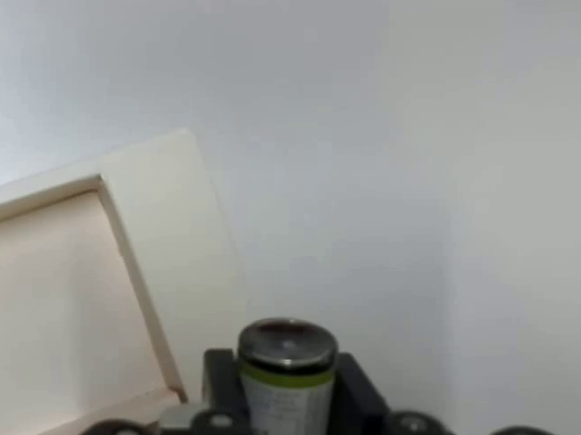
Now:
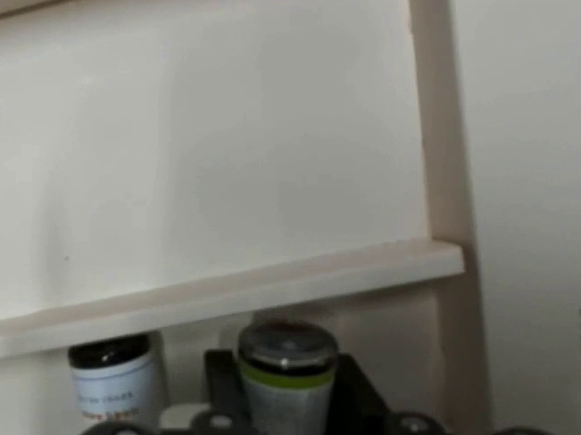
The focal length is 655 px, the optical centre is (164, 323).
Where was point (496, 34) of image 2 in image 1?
[162, 259]
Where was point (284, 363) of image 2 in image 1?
moved
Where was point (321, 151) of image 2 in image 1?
[77, 339]
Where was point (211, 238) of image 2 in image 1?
[8, 414]
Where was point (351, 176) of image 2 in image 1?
[101, 353]
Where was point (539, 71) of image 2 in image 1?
[194, 277]
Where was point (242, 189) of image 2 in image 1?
[25, 375]
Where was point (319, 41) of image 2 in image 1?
[60, 268]
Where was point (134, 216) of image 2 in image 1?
out of view
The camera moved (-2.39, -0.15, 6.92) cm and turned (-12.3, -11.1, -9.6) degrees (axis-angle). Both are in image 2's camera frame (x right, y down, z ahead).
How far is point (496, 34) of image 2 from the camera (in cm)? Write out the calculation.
Same point in image 1: (162, 259)
Lens distortion: small
Corrected for the turn = (162, 259) rotated by (12.3, 11.1, 9.6) degrees = (317, 121)
Shift in x = 317 - 496 = -179 px
Pixels from centre = 317 - 164 = 153 px
Depth = (focal length * move right - pixels from centre * move ahead) / shift = (655 * (-2.39) - 153 * 6.92) / (-179) = (-1565.45 - 1058.76) / (-179) = -2624.21 / (-179) = 14.7 cm
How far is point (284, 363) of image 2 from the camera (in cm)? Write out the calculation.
Same point in image 1: it moved, so can't triangulate
Depth ~ 15.4 cm
